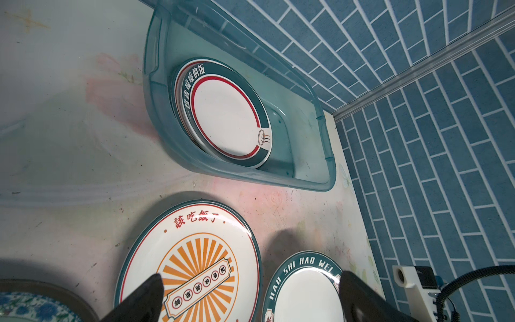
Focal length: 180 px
- gripper needs to line up with the top plate near (219, 105) — move left or right?
- left
- Considering only up and down in the image, which one takes the gripper toward the top plate near (219, 105)?
- up
- What sideways direction in this view does the white plate near (197, 245) need to be moved for it to be in line with the gripper?
- right
- Does pushing the gripper 40 centimeters ahead make its fingertips undershoot the top plate near (219, 105)?
- no
- Please indicate whether the robot's gripper is to the left or right of the teal plastic bin near (192, 29) in the image.
- right
- So the gripper's too far from the teal plastic bin near (192, 29) — which way should it move in the image, up or down?
- up
